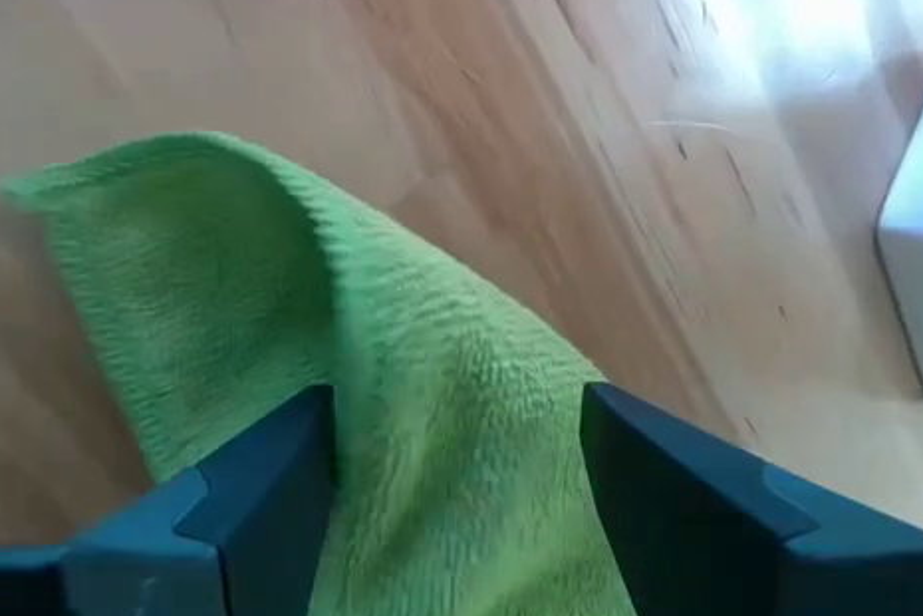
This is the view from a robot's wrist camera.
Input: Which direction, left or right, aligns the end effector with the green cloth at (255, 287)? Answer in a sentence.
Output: To center on the green cloth, the arm must translate left.
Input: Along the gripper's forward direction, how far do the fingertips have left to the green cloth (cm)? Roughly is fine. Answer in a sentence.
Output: Only counting the approach direction, the green cloth is forward of the fingertip plane by 2 centimetres.
